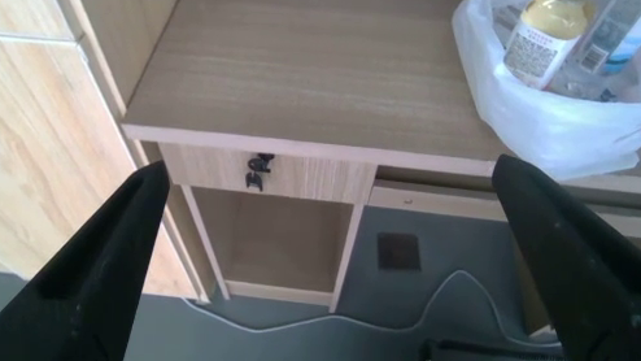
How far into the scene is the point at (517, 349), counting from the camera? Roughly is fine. 103 centimetres
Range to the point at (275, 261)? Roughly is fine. 98 centimetres
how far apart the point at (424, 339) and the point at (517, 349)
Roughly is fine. 21 centimetres
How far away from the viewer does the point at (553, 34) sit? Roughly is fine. 43 centimetres
